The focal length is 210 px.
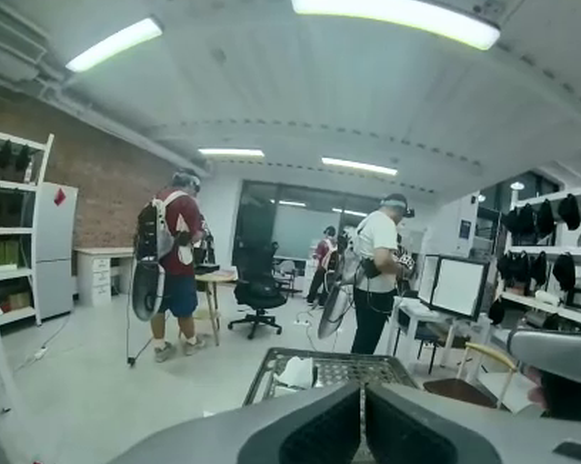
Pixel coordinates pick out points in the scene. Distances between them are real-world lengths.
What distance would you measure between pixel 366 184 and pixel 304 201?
1.57 metres

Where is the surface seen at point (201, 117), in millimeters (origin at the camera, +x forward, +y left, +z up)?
(3458, 1468, 1828)

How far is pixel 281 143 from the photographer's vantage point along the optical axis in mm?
4034

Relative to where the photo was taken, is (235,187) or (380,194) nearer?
(380,194)

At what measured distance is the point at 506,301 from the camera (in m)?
1.23

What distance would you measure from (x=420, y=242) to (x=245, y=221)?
423.9 cm

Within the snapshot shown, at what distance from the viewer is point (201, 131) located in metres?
3.60

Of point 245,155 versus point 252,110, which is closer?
point 252,110

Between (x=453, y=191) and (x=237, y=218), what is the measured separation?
5.11 m

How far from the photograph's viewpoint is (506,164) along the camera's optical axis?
2.17m

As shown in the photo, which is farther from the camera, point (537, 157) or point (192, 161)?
point (192, 161)

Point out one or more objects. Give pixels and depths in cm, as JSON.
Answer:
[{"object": "table", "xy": [326, 370], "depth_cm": 76.1}]

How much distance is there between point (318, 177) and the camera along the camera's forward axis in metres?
5.21

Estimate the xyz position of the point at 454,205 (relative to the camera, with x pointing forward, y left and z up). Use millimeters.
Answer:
(4446, -4024, 866)

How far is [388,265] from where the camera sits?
1263 mm

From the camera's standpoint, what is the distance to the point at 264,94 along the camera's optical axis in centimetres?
269.2

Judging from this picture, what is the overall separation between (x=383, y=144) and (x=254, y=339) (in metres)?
3.21

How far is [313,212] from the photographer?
17.638 ft
